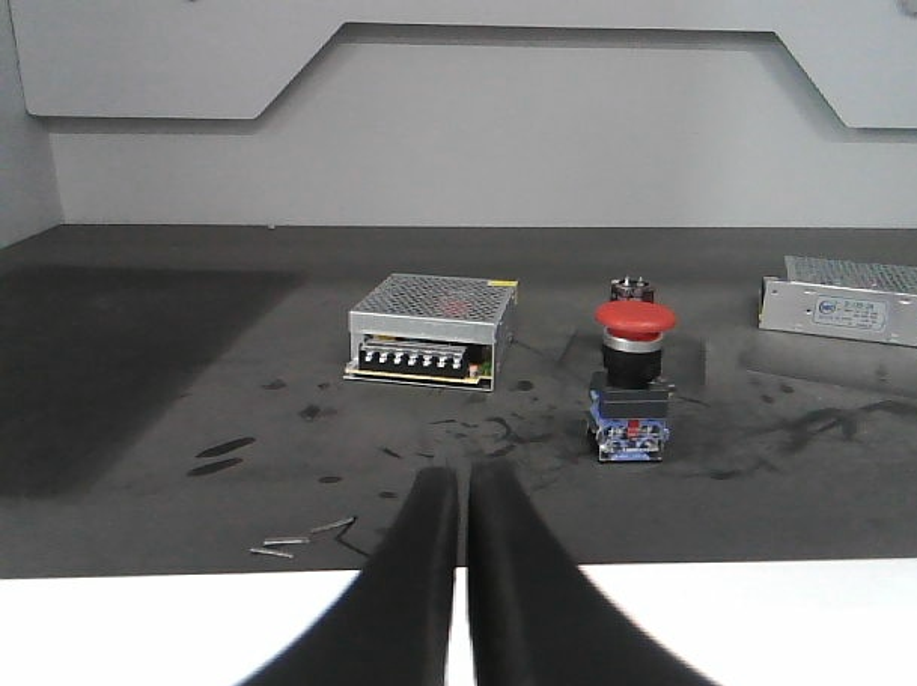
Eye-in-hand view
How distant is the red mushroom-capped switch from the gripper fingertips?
approximately 250 mm
